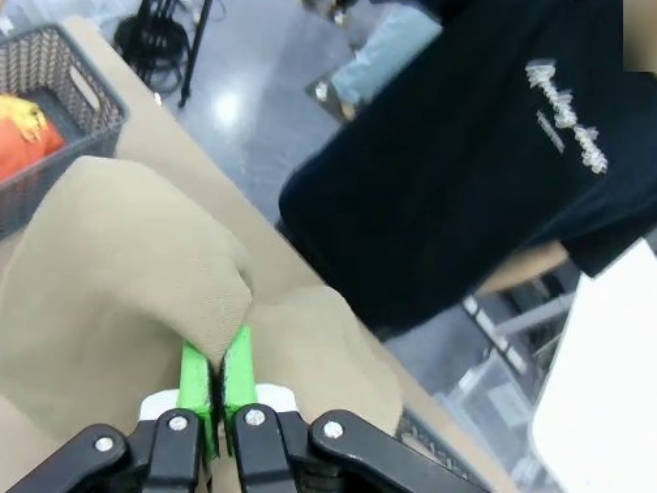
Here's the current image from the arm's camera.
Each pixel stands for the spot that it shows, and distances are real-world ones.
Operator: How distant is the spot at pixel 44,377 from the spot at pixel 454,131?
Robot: approximately 51.8 cm
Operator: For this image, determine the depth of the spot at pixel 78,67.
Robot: approximately 53.7 cm
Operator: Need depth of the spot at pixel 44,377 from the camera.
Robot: approximately 14.7 cm
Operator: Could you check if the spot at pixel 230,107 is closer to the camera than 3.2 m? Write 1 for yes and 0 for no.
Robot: 1
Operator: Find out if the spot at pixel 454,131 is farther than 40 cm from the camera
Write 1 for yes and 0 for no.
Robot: 1
